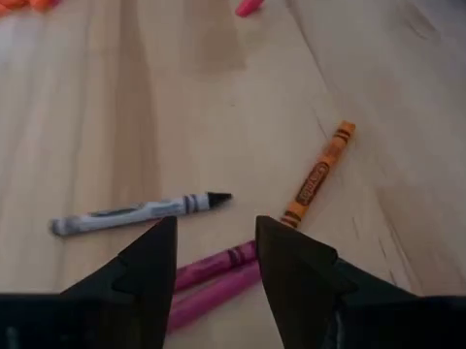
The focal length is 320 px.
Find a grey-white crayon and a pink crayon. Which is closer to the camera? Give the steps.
Grey-white crayon: pixel (190, 204), depth ≈ 16.2 cm
Pink crayon: pixel (188, 308), depth ≈ 13.5 cm
Depths: 13.5 < 16.2
Answer: pink crayon
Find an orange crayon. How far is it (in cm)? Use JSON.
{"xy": [294, 212], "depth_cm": 15.3}
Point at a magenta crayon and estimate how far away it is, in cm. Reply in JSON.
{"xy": [195, 272], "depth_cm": 14.5}
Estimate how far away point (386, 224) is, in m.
0.152
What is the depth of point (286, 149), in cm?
18.1
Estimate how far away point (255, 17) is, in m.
0.253
